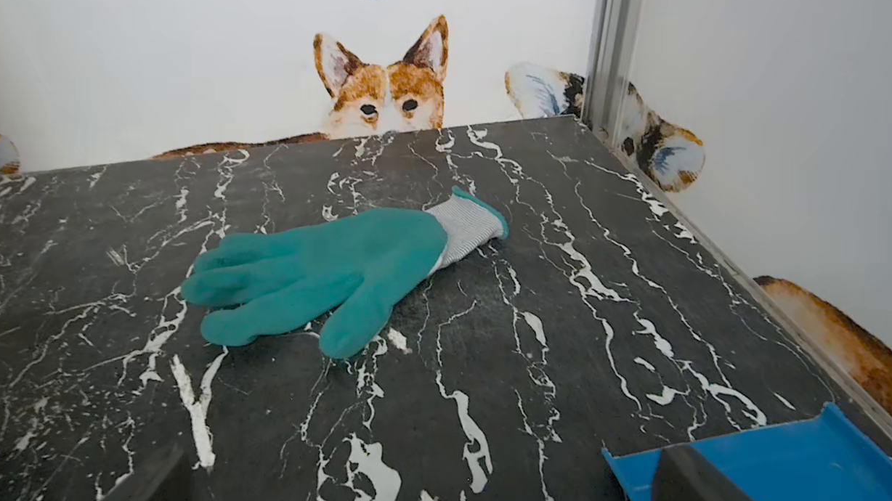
Estimate how much forward motion is left before the fingertips draw even with the glove.

21.5 cm

For alignment with the glove, what lateral step should the arm take?

left by 4.9 cm

